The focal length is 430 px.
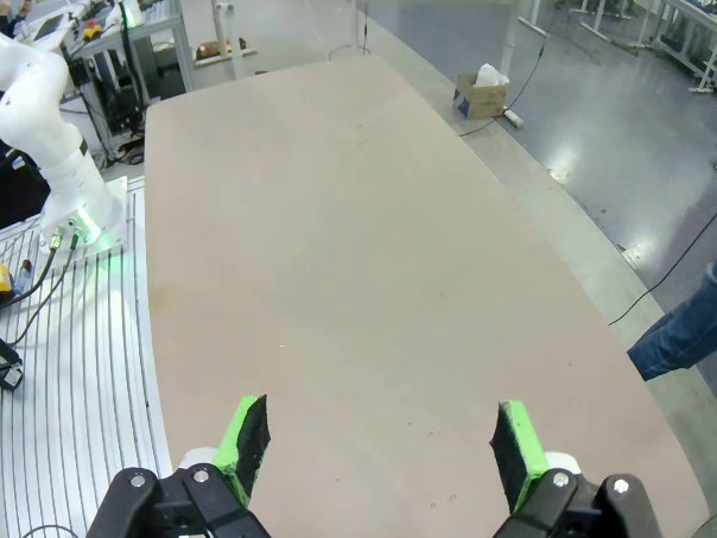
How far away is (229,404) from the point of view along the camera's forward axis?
0.472 metres

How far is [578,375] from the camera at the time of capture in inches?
19.33

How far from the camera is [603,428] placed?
17.52 inches

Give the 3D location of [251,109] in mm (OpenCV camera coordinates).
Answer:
(-233, -347, 864)

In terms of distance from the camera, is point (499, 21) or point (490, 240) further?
point (499, 21)

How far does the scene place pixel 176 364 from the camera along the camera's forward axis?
503 millimetres

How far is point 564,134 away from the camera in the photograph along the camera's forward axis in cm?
236.0

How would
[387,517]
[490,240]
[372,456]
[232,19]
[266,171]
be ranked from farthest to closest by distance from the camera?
[232,19], [266,171], [490,240], [372,456], [387,517]

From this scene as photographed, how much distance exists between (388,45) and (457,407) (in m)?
3.293

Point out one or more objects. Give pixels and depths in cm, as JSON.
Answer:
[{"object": "small cardboard box", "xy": [487, 93], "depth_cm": 224.9}]

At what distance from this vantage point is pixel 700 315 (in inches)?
32.13

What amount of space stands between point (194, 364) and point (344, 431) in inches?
8.26

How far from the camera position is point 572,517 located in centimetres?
8.0

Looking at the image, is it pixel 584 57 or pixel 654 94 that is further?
pixel 584 57

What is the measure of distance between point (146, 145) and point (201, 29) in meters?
3.067

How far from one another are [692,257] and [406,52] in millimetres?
2473

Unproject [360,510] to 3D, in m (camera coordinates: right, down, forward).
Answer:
(0.002, 0.254, 0.400)

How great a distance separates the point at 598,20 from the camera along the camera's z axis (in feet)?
11.980
